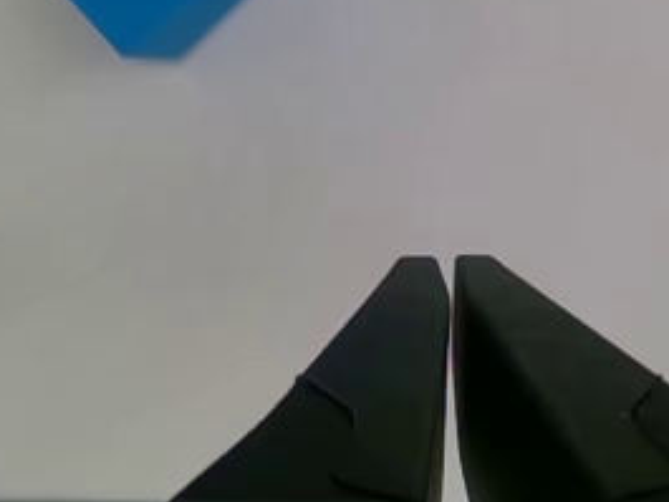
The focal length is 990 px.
- Give me the range from the camera to the spot at pixel <172, 475>. Measure in centimeters.
= 25.1
- Give me the range from the camera to the spot at pixel <412, 117>. Measure in centimeters.
= 23.5
- Give me the range from the camera to the spot at pixel <344, 54>. Measure in centimeters.
= 23.4
- Give me the range from the camera to the spot at pixel <162, 124>. Measure in centimeters.
= 23.9
